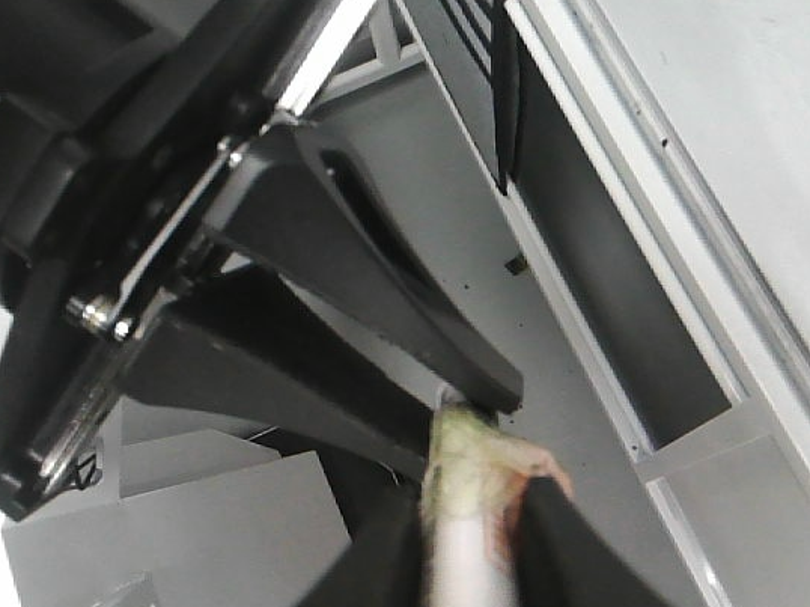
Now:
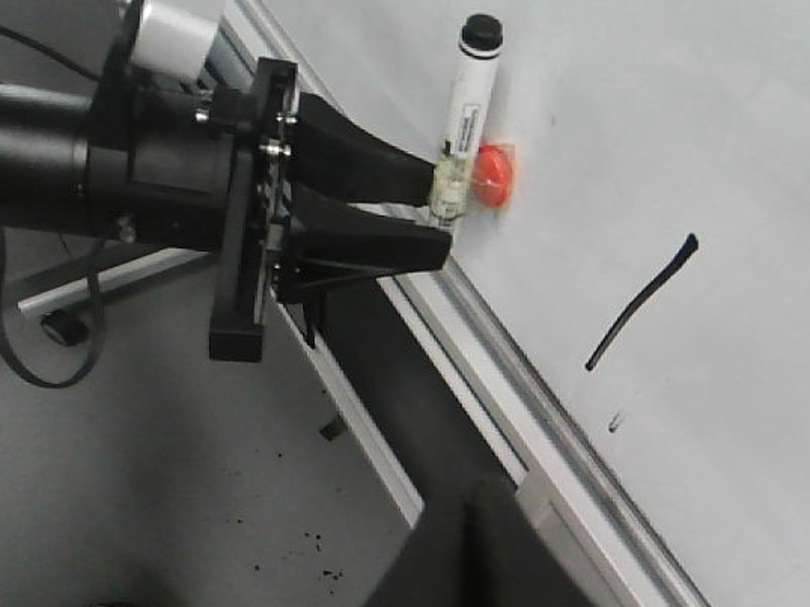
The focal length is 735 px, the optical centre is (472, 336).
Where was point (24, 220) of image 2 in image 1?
moved
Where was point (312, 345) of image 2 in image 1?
[503, 192]
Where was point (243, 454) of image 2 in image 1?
hidden
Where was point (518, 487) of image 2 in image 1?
[732, 406]
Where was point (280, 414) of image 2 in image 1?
[467, 246]
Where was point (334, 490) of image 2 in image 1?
[517, 325]
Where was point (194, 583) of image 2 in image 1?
hidden
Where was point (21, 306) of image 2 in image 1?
hidden
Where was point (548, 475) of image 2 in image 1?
[775, 413]
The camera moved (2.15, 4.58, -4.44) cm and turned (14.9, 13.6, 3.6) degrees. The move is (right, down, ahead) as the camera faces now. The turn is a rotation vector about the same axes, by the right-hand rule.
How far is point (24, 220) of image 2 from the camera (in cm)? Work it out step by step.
In image 1: it moved, so can't triangulate
Estimated depth ≈ 27.3 cm
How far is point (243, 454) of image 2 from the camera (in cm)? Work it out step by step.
In image 1: hidden, so can't triangulate
Estimated depth ≈ 119.3 cm
